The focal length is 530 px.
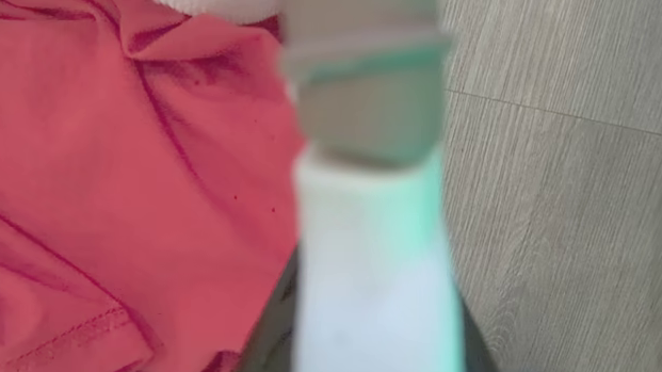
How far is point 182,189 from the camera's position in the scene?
18.7cm

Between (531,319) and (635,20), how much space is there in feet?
0.806

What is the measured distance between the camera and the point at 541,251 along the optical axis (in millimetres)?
418

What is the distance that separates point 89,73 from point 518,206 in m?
0.331

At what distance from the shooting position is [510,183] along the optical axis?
16.14 inches

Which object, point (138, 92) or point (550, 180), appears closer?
point (138, 92)

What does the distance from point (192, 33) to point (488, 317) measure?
34.7cm

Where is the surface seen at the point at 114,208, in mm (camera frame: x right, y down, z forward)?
(-76, 7, 192)

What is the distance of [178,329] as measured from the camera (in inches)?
8.23

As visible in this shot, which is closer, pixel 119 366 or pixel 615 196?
pixel 119 366

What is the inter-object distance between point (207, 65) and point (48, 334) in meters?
0.110

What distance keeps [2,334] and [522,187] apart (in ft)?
1.134

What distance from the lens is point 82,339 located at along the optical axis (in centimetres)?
20.1

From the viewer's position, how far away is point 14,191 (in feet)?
0.629

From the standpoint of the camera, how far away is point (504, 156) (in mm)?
406

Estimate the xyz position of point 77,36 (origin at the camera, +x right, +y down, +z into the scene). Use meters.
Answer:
(-0.089, -0.053, 0.185)

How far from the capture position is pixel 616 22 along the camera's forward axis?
369 mm

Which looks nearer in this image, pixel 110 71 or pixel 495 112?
pixel 110 71

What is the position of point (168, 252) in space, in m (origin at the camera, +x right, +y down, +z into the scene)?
(-0.058, 0.023, 0.196)

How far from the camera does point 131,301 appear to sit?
8.14 inches

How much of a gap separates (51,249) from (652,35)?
401mm
